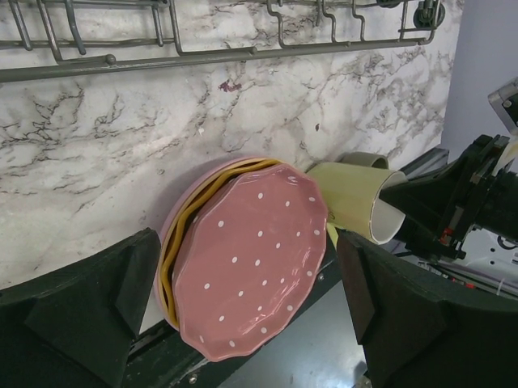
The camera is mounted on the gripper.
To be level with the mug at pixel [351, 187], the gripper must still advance 15 centimetres.
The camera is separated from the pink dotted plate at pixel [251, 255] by 31 centimetres.
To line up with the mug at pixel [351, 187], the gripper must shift right.
